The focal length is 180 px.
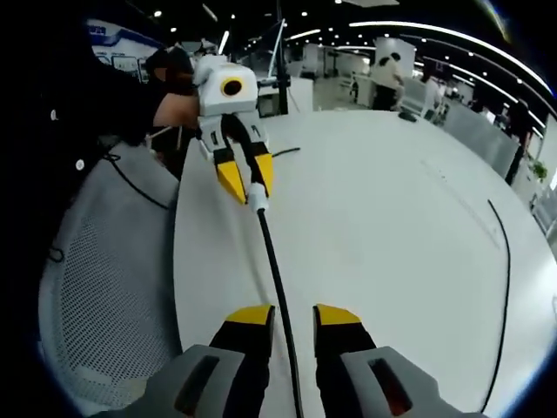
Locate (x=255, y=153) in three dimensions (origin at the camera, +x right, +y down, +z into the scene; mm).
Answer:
(-37, -78, 219)

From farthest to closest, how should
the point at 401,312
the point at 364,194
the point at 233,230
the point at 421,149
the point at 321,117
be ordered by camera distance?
the point at 321,117, the point at 421,149, the point at 364,194, the point at 233,230, the point at 401,312

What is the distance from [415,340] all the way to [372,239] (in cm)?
15.5

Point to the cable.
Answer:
(271, 262)

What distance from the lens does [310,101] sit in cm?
171.7

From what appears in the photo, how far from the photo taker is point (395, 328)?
5.96 inches

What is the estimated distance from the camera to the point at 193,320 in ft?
0.566

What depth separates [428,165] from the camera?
14.94 inches

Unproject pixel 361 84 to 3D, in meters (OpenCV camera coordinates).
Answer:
(1.513, -2.609, 2.733)

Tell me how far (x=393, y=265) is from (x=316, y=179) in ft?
0.668

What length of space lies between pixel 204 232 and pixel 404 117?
93.8cm

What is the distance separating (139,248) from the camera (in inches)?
7.92

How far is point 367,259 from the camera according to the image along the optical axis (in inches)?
8.62

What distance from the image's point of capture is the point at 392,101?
7.525ft

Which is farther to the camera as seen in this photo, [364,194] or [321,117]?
[321,117]

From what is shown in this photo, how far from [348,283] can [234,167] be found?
0.190m

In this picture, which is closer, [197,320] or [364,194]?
[197,320]

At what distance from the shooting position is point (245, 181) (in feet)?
1.133
